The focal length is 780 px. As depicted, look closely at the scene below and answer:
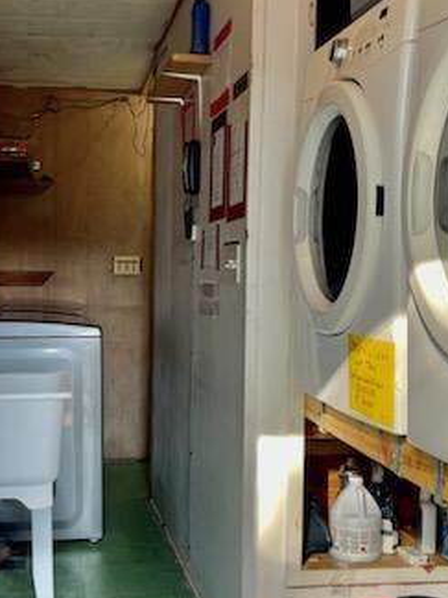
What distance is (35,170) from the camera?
407 centimetres

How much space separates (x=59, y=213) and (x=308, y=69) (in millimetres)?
2971

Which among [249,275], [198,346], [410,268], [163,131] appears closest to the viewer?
[410,268]

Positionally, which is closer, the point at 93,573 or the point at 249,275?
the point at 249,275

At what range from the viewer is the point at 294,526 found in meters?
2.25

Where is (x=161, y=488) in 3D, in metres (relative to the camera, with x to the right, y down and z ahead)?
(-0.30, 0.91, 3.76)

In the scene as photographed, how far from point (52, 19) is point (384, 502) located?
98.2 inches

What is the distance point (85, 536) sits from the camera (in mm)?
3389

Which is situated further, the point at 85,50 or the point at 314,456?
the point at 85,50

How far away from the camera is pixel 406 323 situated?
4.59ft

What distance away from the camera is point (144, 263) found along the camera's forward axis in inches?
190

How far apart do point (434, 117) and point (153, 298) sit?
3093 millimetres

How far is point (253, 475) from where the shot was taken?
224 centimetres

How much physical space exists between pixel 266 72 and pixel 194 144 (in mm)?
810

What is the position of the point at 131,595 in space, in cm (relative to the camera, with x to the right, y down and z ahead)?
(-34, 110, 287)

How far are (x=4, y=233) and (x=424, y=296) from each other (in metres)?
3.72

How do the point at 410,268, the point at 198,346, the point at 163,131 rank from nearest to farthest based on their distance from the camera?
the point at 410,268, the point at 198,346, the point at 163,131

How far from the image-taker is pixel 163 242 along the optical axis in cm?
386

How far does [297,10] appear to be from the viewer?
2195 mm

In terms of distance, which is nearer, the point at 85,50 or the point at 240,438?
the point at 240,438

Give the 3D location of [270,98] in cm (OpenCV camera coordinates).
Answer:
(12, -55, 221)

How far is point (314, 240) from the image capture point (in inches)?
76.6

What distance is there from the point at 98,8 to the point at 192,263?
122cm
